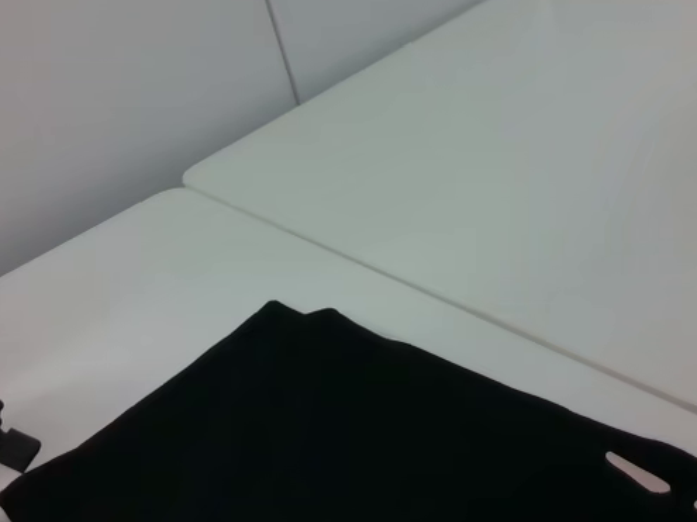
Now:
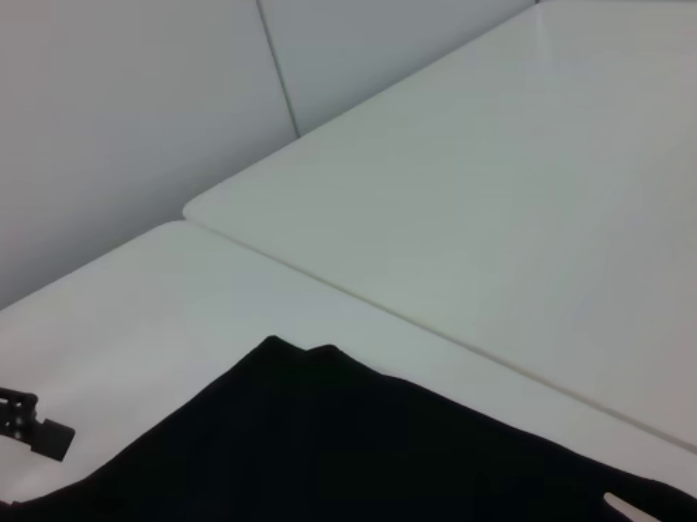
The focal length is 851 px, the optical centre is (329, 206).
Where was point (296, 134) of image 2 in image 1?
[296, 101]
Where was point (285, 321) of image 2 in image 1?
[286, 287]
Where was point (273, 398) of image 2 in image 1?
[276, 362]
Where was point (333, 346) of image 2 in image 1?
[333, 310]
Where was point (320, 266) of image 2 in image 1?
[321, 233]
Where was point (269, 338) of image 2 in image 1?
[270, 303]
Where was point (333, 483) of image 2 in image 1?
[335, 444]
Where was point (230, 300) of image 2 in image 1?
[231, 266]
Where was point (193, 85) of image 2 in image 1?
[192, 52]
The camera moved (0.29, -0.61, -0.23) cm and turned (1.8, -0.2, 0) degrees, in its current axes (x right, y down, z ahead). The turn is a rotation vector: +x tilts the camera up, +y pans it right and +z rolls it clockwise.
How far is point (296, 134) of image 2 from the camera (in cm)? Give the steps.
Match in image 1: (296, 101)
Lens distortion: small
Corrected for the turn = (296, 101) rotated by (-1.8, 0.2, 0) degrees = (299, 128)
Disparity in y = 128 - 134 = -6 px, too small to triangulate
Depth by eye ≈ 99.9 cm
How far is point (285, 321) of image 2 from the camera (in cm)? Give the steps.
Match in image 1: (286, 287)
Lens distortion: small
Corrected for the turn = (286, 287) rotated by (-1.8, 0.2, 0) degrees = (289, 314)
Disparity in y = 314 - 321 = -7 px, too small to triangulate
Depth by eye ≈ 64.3 cm
